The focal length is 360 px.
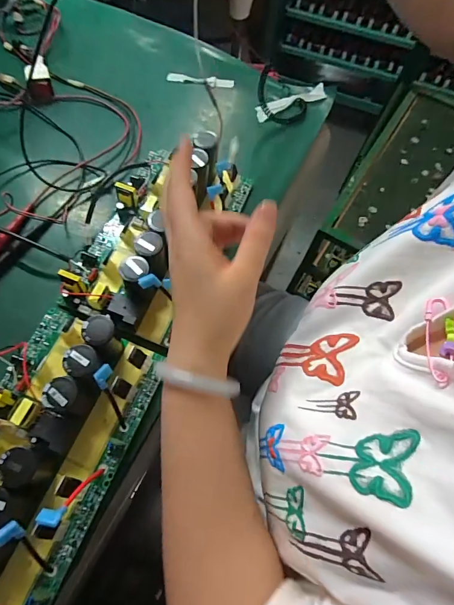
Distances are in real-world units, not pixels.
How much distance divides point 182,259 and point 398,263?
0.148 meters

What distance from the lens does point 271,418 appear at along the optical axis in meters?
0.256

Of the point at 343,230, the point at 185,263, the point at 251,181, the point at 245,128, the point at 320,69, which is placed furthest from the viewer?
the point at 320,69

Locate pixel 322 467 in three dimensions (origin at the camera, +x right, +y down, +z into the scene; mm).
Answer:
(51, 91, 199)

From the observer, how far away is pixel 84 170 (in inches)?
17.48

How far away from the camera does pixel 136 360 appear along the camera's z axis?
0.337 m

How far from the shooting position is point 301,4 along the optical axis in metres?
1.228

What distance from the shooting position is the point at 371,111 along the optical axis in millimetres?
1432

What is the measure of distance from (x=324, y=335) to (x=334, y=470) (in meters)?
0.103

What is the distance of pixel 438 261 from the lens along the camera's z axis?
250mm

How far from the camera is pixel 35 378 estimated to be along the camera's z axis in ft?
1.096

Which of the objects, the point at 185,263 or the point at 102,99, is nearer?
the point at 185,263

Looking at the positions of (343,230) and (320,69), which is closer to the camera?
(343,230)

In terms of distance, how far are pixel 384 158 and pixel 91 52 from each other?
642 mm

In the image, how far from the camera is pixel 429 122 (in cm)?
90.2

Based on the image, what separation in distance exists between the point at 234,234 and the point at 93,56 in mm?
420

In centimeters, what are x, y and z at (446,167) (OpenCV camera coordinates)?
(48.0, -29.5, 86.3)

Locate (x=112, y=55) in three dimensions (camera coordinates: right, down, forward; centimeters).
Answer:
(-17.0, -35.8, 53.0)

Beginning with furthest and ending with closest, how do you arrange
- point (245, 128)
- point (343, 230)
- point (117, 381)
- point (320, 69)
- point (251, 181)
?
point (320, 69) > point (343, 230) > point (245, 128) > point (251, 181) > point (117, 381)

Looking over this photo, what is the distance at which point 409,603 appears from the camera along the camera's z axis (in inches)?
6.18

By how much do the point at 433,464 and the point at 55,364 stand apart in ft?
1.035

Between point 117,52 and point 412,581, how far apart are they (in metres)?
0.659

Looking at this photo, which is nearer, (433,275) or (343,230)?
(433,275)
